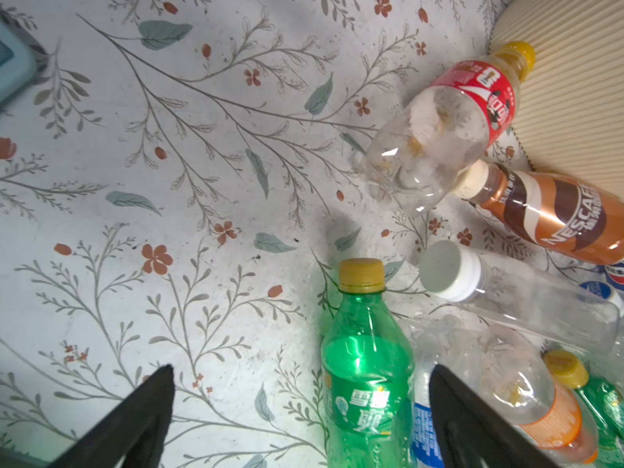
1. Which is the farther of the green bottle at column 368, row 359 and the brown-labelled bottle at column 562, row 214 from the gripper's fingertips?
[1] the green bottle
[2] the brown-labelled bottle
2
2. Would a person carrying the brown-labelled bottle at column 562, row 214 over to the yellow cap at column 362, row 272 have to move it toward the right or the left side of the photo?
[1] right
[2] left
2
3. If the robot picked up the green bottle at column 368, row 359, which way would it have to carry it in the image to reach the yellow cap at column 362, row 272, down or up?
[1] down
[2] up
2
